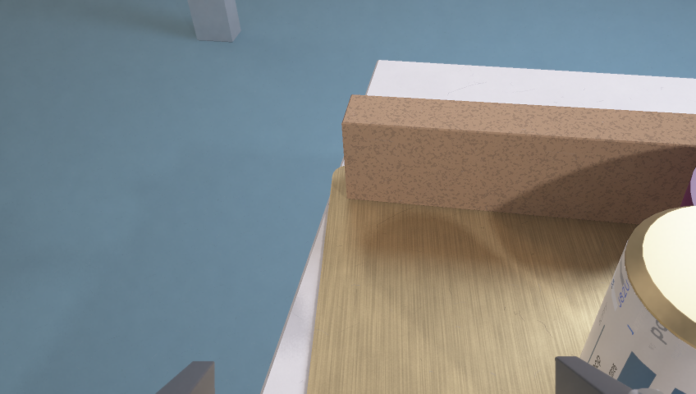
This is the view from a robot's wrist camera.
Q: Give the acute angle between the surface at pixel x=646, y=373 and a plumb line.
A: about 0°
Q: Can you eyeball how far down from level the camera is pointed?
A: about 42°
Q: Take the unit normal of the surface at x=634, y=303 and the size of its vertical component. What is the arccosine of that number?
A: about 90°
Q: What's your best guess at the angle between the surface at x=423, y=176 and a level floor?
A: about 90°
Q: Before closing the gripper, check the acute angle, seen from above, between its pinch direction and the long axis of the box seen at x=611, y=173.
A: about 11°
